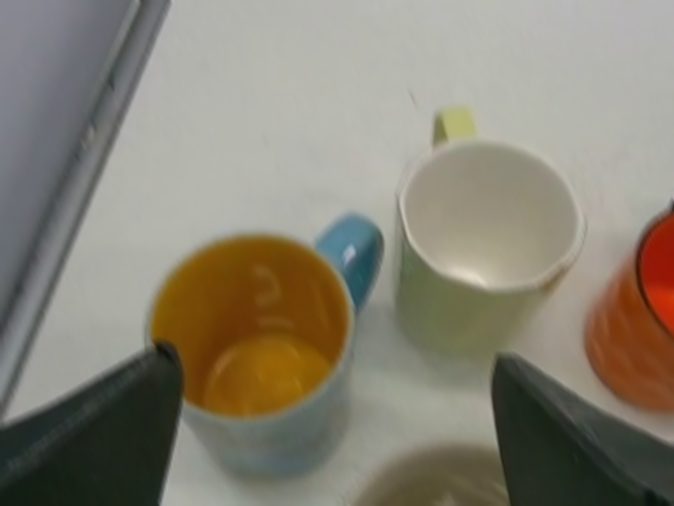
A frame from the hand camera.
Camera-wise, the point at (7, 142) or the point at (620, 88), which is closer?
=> point at (7, 142)
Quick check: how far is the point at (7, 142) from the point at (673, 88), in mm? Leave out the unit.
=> 450
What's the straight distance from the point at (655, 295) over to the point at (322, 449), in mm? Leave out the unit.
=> 217
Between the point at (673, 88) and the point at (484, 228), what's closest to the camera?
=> point at (484, 228)
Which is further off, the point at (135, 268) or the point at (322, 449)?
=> point at (135, 268)
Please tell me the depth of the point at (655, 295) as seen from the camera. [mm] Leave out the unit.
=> 400
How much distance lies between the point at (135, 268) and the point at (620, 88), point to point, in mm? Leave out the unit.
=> 356
